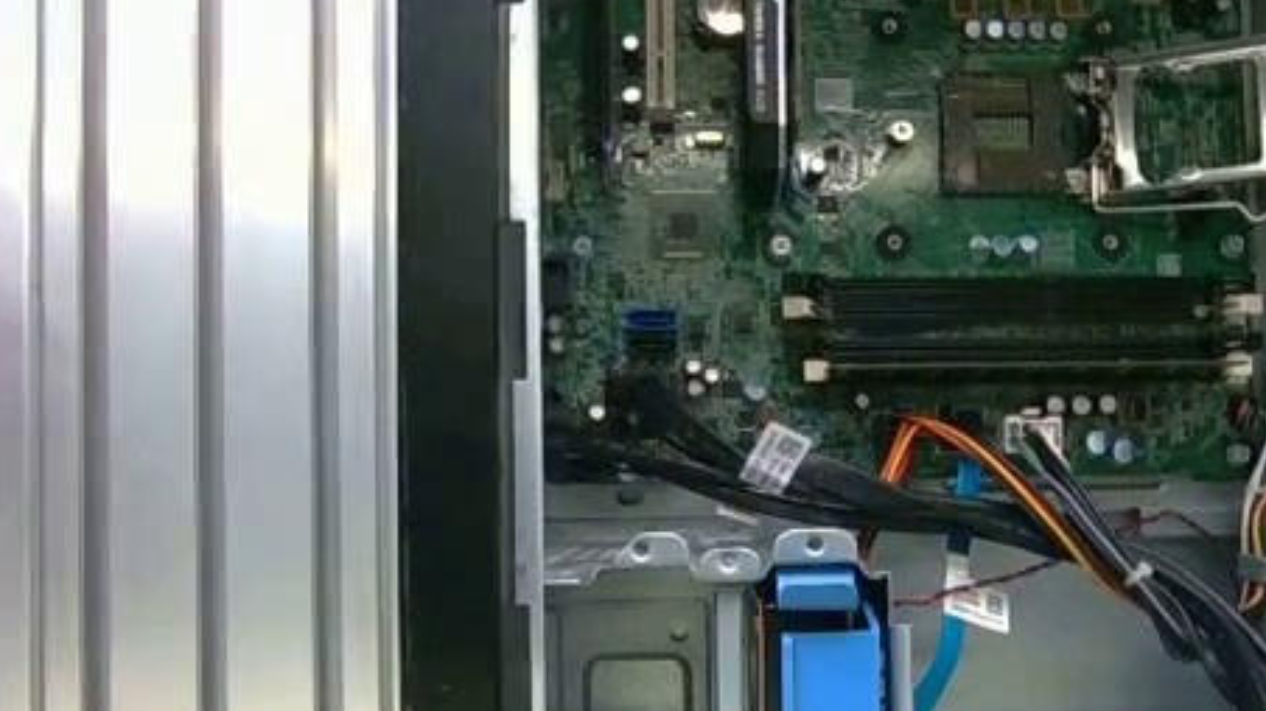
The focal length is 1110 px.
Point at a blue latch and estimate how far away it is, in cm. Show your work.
Pixel: (833, 701)
Edges: (782, 665), (880, 661)
Apparent size = √((880 - 782)² + (665 - 661)²) = 98 px
Real size ≈ 2.1 cm
Distance = focal length × real size / apparent size = 1110 × 2.1 / 98 = 23.8 cm
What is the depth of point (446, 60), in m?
0.216
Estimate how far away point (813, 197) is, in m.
0.377
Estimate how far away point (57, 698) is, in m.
0.377
